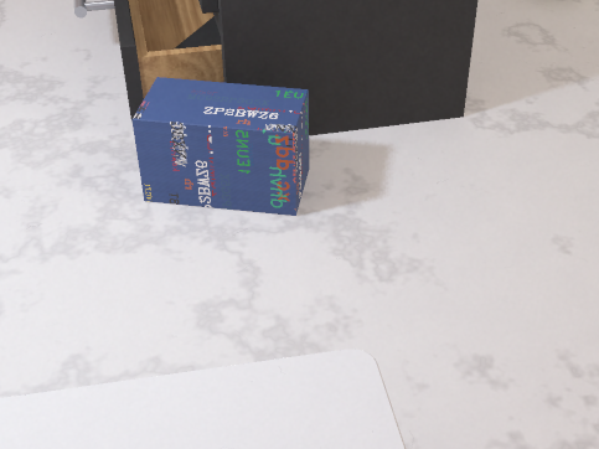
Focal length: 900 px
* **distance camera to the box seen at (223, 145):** 63.4 cm
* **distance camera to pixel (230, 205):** 66.6 cm
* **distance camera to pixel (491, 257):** 62.4 cm
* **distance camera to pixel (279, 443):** 41.0 cm
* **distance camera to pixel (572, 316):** 57.6 cm
